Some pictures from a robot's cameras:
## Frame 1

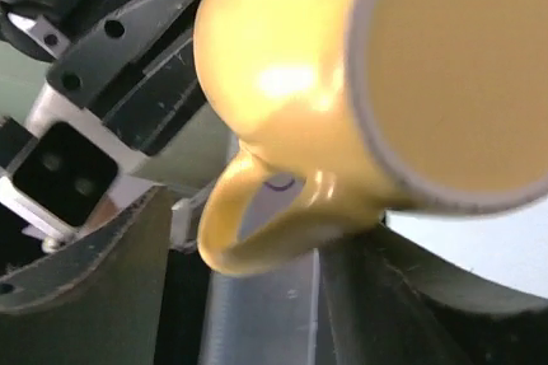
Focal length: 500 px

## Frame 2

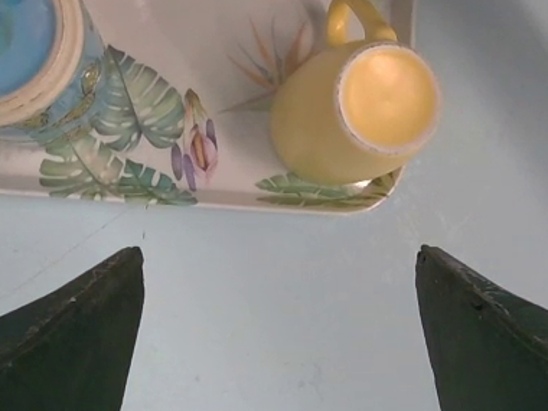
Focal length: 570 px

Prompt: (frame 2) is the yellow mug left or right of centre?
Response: right

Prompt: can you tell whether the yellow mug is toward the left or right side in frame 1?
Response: right

